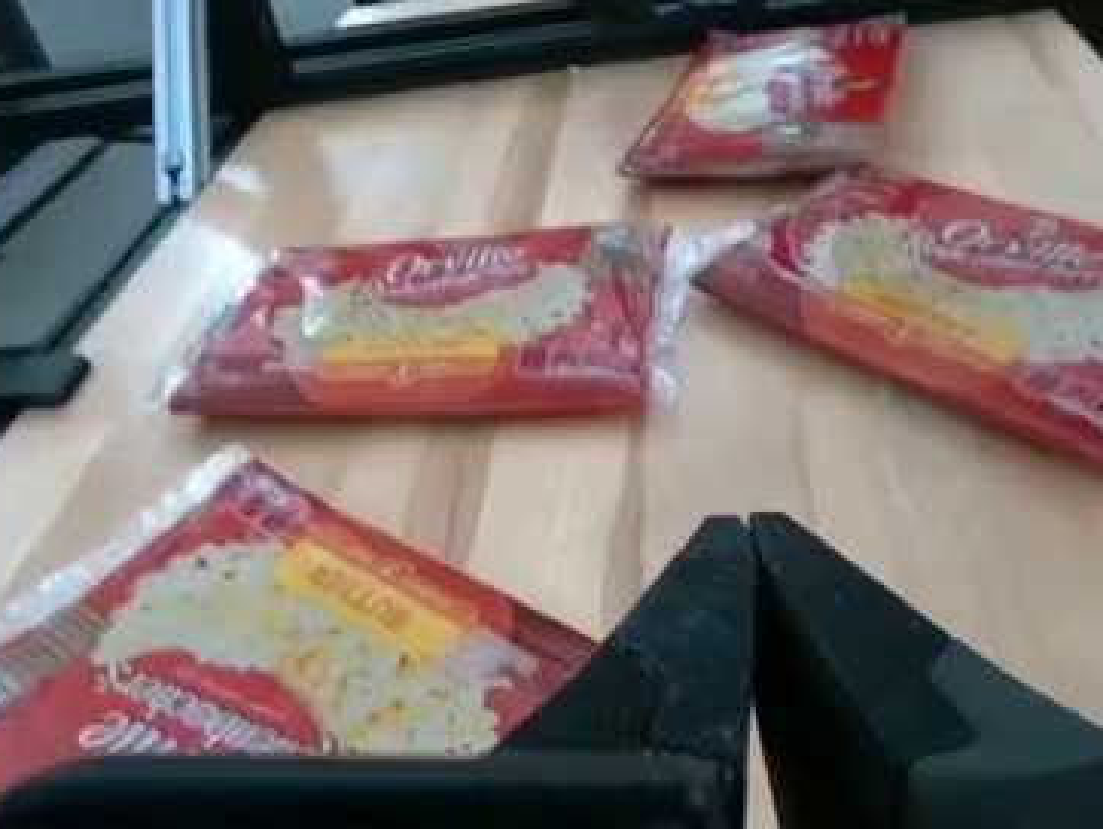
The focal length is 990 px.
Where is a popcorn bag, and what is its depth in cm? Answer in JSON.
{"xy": [513, 321], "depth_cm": 32.9}
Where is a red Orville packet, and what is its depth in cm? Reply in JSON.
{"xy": [1089, 333], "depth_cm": 29.4}
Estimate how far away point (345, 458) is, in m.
0.306
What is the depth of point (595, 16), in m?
0.541
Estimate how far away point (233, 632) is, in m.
0.235
